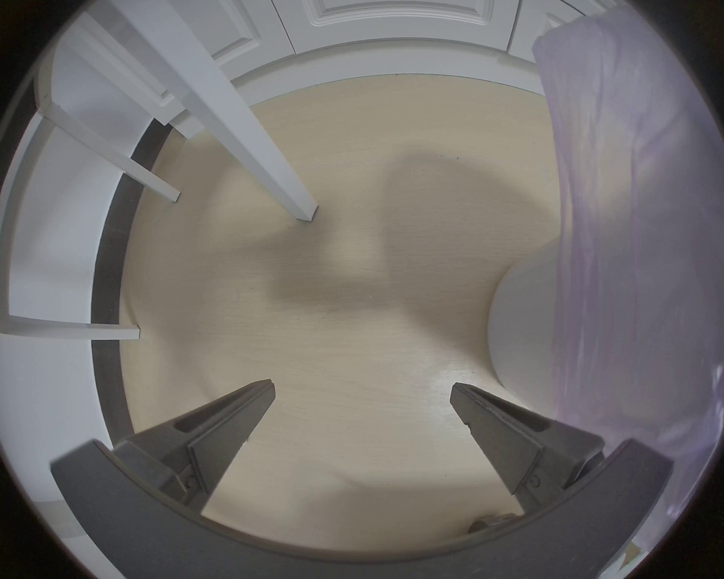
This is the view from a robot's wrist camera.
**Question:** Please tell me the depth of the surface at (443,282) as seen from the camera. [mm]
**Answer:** 209 millimeters

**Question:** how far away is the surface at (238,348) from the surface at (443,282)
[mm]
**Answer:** 278 millimeters

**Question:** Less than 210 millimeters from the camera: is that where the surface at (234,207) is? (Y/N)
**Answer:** N

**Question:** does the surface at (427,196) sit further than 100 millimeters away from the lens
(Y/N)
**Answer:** Y

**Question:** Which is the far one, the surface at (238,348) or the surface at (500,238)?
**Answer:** the surface at (238,348)

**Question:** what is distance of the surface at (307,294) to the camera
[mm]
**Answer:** 230 millimeters

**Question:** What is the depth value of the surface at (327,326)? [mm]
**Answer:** 221 millimeters

